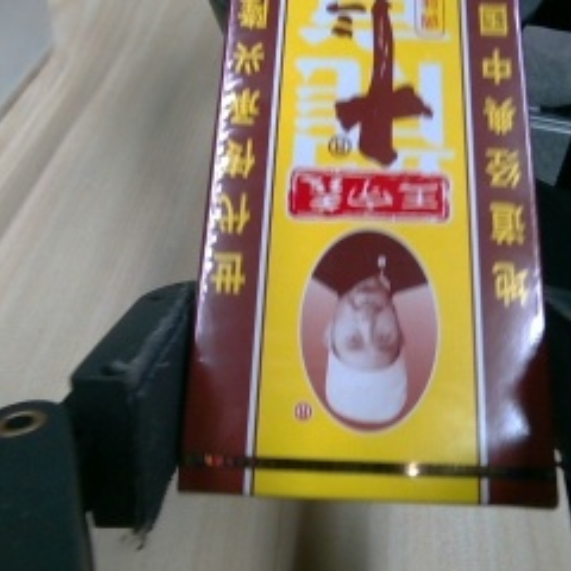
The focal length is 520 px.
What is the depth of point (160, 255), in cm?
19.1
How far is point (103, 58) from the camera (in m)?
0.256
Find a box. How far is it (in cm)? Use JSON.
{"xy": [367, 386], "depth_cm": 7.6}
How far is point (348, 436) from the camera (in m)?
0.074
